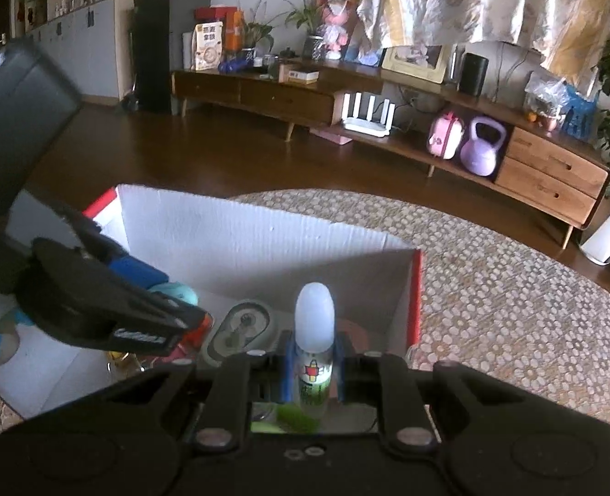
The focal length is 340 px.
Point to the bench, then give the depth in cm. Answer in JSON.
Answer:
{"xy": [529, 313], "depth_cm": 34.5}

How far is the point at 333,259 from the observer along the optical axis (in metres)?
0.27

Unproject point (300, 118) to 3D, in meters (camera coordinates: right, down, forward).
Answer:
(-0.027, -0.685, 1.723)

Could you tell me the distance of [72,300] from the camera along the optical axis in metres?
0.10

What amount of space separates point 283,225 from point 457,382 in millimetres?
210

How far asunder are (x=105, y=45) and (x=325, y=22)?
1880 millimetres

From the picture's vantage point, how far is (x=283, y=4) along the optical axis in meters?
1.70

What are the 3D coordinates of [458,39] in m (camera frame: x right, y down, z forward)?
(0.707, -0.988, 1.268)

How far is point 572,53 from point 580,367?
5.105 ft

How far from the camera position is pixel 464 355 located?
0.30m

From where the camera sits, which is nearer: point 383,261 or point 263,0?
point 383,261

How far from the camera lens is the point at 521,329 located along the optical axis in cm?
32.5

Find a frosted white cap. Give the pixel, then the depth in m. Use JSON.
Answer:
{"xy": [315, 313], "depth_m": 0.119}

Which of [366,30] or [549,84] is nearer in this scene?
[549,84]

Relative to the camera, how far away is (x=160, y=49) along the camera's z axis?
1879 millimetres

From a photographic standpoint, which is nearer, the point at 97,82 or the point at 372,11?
the point at 372,11

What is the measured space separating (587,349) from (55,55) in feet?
14.40

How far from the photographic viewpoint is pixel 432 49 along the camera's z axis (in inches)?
56.96

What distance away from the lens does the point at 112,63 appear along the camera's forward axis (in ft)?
7.06
